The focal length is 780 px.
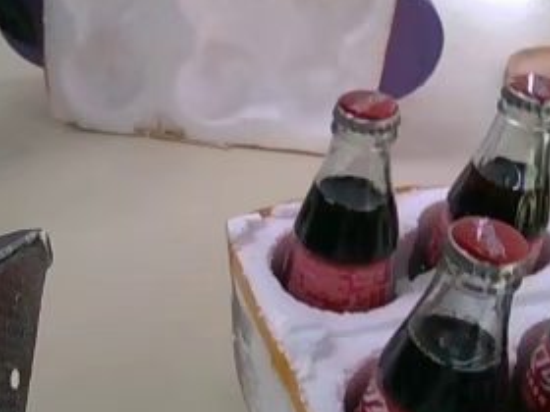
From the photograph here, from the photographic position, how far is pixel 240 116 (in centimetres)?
59.3

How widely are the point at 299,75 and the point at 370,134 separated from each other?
27.0cm

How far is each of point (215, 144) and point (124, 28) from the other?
11.9cm

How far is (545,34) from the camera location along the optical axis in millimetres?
848

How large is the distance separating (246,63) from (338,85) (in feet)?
0.232

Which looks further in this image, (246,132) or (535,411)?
(246,132)

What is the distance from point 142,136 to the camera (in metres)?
0.617

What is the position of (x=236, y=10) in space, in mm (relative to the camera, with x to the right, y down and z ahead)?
(-28, -139, 549)

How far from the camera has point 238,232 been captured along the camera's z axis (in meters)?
0.378

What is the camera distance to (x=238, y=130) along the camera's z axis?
1.965 ft

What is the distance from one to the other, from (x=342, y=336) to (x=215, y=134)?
0.974ft

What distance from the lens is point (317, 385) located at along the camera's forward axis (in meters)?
0.309

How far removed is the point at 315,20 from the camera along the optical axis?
556 millimetres

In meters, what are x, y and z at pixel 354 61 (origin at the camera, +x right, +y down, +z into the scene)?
(0.057, -0.106, 0.574)

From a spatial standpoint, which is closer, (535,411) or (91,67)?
(535,411)

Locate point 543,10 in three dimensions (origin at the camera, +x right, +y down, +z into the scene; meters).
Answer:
(0.301, -0.221, 0.901)

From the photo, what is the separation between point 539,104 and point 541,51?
49.0 centimetres

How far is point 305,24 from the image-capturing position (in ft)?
1.826

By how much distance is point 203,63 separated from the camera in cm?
57.2

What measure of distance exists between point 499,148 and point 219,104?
278 mm
